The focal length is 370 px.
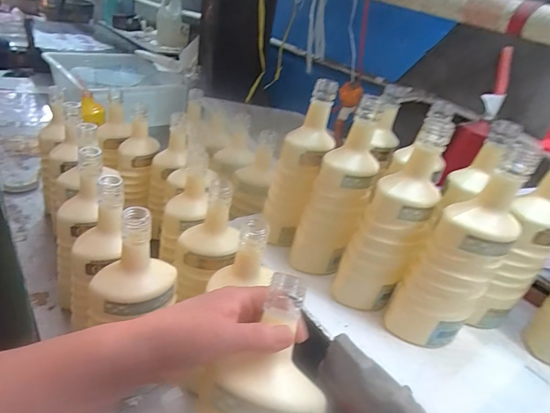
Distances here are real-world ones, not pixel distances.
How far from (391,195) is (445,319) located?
164 millimetres

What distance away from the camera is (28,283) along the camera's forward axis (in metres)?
0.56

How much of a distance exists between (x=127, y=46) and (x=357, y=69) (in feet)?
4.04

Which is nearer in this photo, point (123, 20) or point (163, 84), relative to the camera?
point (163, 84)

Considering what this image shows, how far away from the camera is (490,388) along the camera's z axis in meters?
0.46

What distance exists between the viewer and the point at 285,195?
0.57 meters

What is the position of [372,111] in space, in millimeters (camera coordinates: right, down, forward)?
(124, -123, 497)

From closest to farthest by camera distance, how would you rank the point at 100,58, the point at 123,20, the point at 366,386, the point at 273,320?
1. the point at 273,320
2. the point at 366,386
3. the point at 100,58
4. the point at 123,20

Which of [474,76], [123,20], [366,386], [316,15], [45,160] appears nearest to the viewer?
[366,386]

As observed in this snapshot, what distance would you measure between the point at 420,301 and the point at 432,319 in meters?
0.03

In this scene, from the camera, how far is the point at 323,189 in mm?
506

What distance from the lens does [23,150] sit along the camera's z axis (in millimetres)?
905

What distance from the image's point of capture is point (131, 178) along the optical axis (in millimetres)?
691

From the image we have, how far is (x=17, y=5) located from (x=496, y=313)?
2370 millimetres

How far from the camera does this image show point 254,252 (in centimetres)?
40.4

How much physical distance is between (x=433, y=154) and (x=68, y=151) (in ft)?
1.84

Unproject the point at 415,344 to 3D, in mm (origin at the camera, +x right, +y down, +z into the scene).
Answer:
(175, 175, 492)

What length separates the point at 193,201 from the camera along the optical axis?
0.54m

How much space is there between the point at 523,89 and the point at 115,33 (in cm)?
162.0

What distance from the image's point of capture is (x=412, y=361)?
47.1 centimetres

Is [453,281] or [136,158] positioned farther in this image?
[136,158]

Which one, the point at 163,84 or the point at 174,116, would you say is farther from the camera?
the point at 163,84

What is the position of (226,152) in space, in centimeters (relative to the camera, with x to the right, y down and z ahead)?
(-10.3, -11.1, 75.5)
